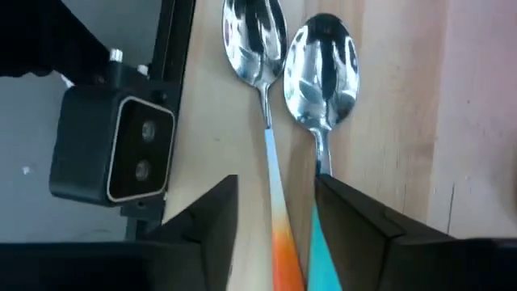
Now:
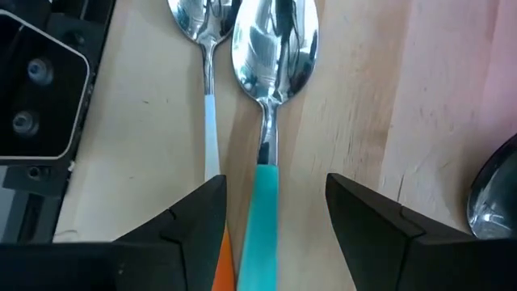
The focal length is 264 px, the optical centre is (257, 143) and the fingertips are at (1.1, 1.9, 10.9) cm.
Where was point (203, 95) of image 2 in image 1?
[264, 130]
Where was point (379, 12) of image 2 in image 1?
[413, 36]
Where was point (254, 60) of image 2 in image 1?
[305, 102]
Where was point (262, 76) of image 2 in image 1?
[313, 110]
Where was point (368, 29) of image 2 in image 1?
[404, 53]
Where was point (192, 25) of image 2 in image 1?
[250, 76]
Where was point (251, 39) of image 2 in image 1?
[301, 90]
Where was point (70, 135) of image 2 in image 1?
[166, 174]
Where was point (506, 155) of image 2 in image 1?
out of view
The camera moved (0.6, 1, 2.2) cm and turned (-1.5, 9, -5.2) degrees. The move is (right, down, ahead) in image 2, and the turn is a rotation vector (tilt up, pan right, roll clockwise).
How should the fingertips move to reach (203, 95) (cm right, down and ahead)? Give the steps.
In image 1: (264, 130)
Lens distortion: small
Without the rotation = (264, 130) rotated by (1.5, -9, 5.2) degrees = (224, 122)
Parallax in y = 122 - 95 = 27 px
Pixels from centre = 122 - 143 = -21 px
Depth = (focal length * move down - pixels from centre * move ahead) / parallax = (264 * 1 - (-21) * 2.2) / 27 = (264 - (-46.2)) / 27 = 310.2 / 27 = 11.5 cm
Right of the camera = (x - centre x) * depth / focal length = (203 - 257) * 11.5 / 264 = -2.4 cm
Down from the camera = (y - centre y) * depth / focal length = (95 - 143) * 11.5 / 264 = -2.1 cm
Offset = (right, down, depth) - fingertips = (-2.4, -2.1, 11.5) - (1.1, 1.9, 10.9) = (-3.5, -4.0, 0.6) cm
If I closed now, would that point be between the fingertips? no
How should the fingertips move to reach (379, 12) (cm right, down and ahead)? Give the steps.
In image 1: (413, 36)
Lens distortion: small
Without the rotation = (413, 36) rotated by (1.5, -9, 5.2) degrees = (371, 48)
Parallax in y = 48 - 12 = 36 px
Pixels from centre = 48 - 143 = -95 px
Depth = (focal length * move down - pixels from centre * move ahead) / parallax = (264 * 1 - (-95) * 2.2) / 36 = (264 - (-209)) / 36 = 473 / 36 = 13.1 cm
Right of the camera = (x - centre x) * depth / focal length = (379 - 257) * 13.1 / 264 = 6.1 cm
Down from the camera = (y - centre y) * depth / focal length = (12 - 143) * 13.1 / 264 = -6.5 cm
Offset = (right, down, depth) - fingertips = (6.1, -6.5, 13.1) - (1.1, 1.9, 10.9) = (5.0, -8.4, 2.2) cm
If I closed now, would that point be between the fingertips? no
